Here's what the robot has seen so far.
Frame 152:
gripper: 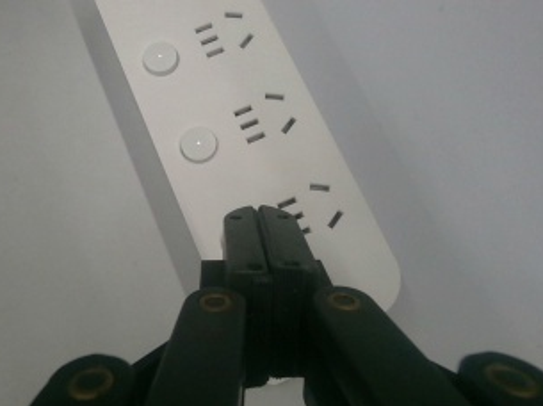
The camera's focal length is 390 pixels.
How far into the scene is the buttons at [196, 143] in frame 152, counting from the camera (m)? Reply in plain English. 0.156 m from the camera.
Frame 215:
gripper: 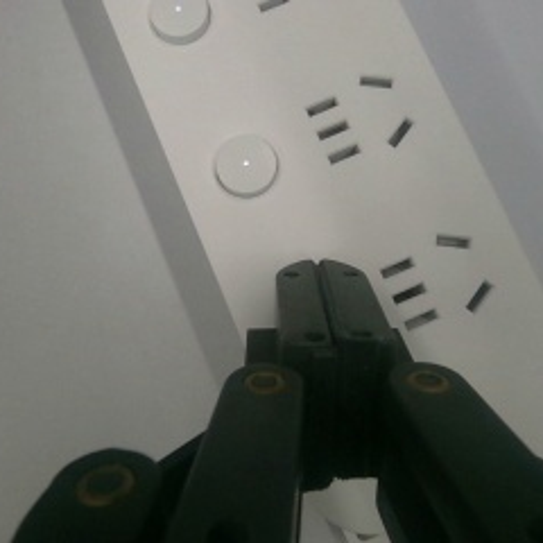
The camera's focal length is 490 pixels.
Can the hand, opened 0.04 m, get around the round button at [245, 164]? Yes
